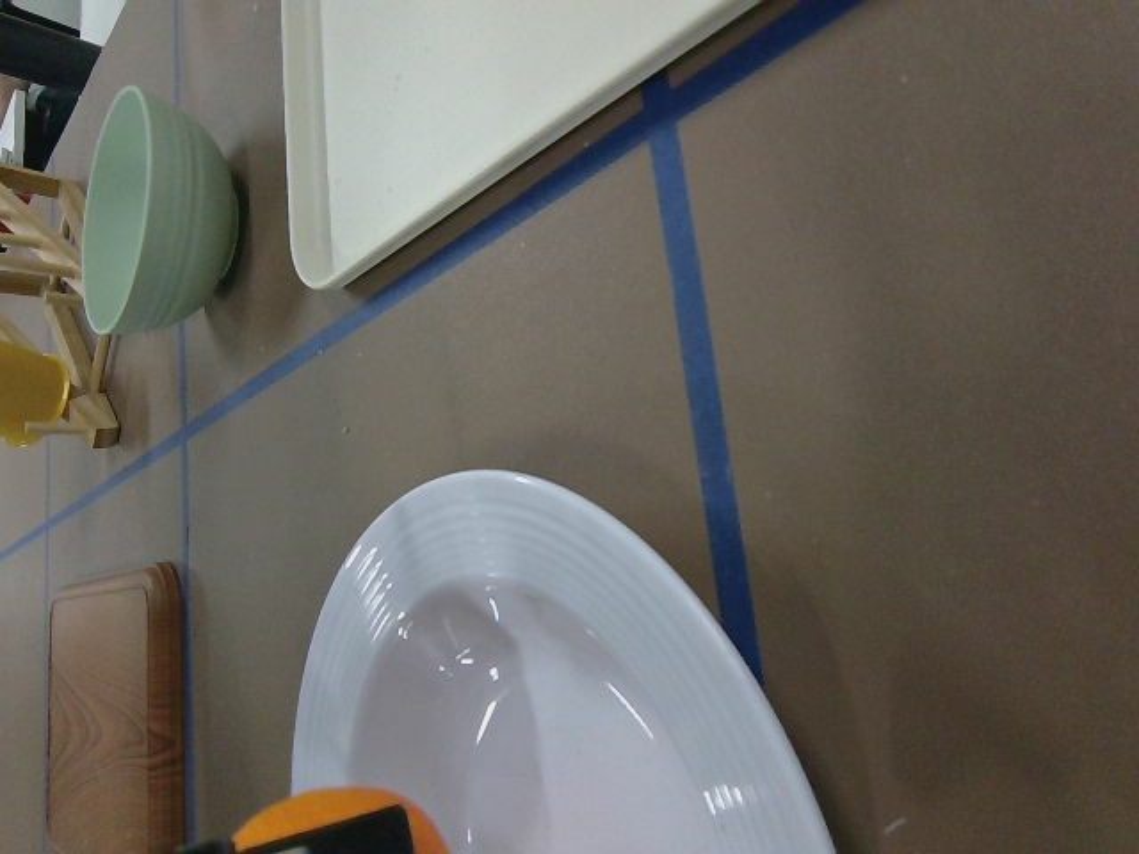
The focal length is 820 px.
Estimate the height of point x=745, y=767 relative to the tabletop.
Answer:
Relative to the tabletop, the height of point x=745, y=767 is 30 millimeters.
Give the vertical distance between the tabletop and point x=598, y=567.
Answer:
Relative to the tabletop, the height of point x=598, y=567 is 33 millimeters.
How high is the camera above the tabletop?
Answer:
The lens's height over the tabletop is 169 millimeters.
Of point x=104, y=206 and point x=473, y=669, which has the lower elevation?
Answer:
Of point x=104, y=206 and point x=473, y=669, point x=473, y=669 is lower.
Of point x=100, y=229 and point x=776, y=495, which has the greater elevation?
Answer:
Of point x=100, y=229 and point x=776, y=495, point x=100, y=229 is higher.
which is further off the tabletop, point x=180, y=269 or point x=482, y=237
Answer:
The one that's higher is point x=180, y=269.
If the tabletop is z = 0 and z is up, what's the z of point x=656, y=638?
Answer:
Relative to the tabletop, the height of point x=656, y=638 is 33 millimeters.
